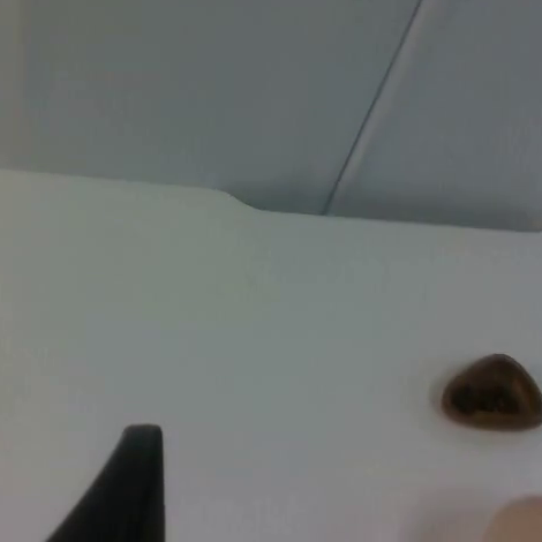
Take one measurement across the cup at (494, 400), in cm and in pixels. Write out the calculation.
Actual size ~ 7.1 cm
Edge pixels: (494, 354), (494, 430)
Size in pixels = 430 - 354 = 76 px
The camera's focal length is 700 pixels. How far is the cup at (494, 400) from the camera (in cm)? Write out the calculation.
Distance = focal length * actual size / size in pixels = 700 * 7.1 / 76 = 65.4 cm
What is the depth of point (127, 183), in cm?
75.5
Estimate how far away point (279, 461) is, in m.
0.570
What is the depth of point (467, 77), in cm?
68.7
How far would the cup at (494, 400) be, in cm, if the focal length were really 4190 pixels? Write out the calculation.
Distance = focal length * actual size / size in pixels = 4190 * 7.1 / 76 = 391.4 cm
